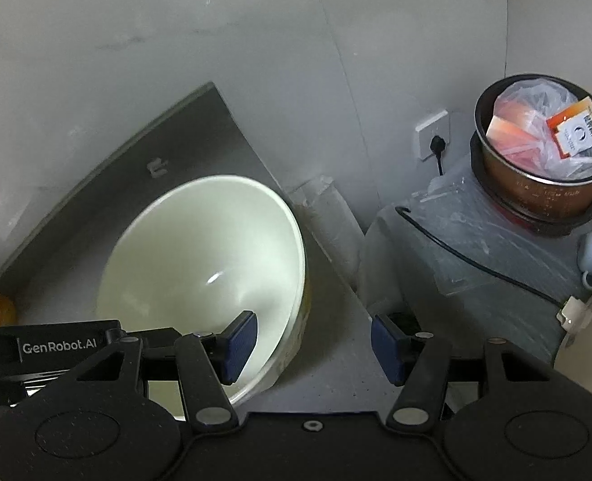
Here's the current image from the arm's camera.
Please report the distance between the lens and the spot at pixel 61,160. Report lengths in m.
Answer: It's roughly 0.317 m from the lens.
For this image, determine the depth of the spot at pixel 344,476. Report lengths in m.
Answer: 0.042 m, roughly.
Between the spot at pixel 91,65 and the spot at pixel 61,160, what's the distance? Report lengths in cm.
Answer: Just about 11.9 cm.
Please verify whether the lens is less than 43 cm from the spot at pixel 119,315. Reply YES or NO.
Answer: YES
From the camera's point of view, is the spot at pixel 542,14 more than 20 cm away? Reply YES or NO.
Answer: YES
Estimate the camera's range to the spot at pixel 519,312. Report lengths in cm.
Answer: Looks like 35.6 cm.
